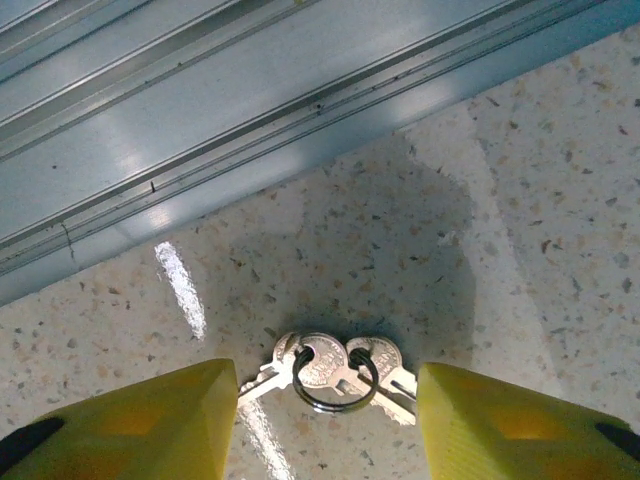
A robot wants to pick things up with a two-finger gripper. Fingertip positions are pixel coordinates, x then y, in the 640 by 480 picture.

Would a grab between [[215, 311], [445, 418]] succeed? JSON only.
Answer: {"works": true}

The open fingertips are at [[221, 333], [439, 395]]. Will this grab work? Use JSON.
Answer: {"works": true}

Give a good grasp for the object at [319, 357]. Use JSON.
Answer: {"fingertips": [[202, 313], [456, 419]]}

